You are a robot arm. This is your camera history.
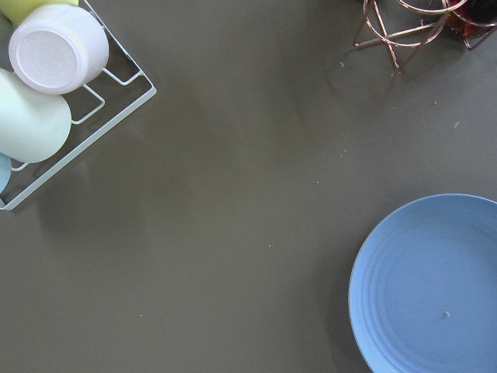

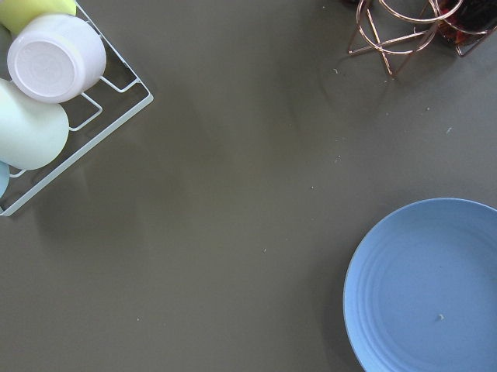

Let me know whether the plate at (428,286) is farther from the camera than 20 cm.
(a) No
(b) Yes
b
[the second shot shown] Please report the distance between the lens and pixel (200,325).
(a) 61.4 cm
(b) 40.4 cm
b
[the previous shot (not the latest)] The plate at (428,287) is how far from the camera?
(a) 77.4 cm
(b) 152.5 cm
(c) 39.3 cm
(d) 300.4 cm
c
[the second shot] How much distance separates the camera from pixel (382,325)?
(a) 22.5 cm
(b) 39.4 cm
b
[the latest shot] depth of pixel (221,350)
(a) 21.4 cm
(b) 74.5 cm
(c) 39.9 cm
c
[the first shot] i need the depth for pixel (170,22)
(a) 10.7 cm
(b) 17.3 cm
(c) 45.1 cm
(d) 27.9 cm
c
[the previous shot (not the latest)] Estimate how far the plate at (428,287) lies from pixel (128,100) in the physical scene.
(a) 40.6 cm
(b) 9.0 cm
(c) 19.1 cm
a
